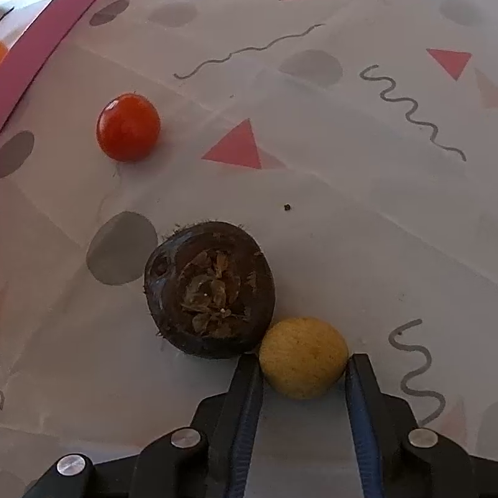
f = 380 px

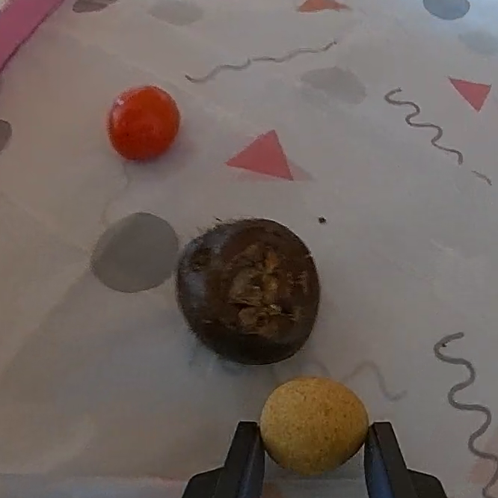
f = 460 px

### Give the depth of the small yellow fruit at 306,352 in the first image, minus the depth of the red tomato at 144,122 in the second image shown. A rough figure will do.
-4 cm.

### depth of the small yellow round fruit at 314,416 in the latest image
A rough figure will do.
11 cm.

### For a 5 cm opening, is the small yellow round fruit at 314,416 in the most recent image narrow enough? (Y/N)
Y.

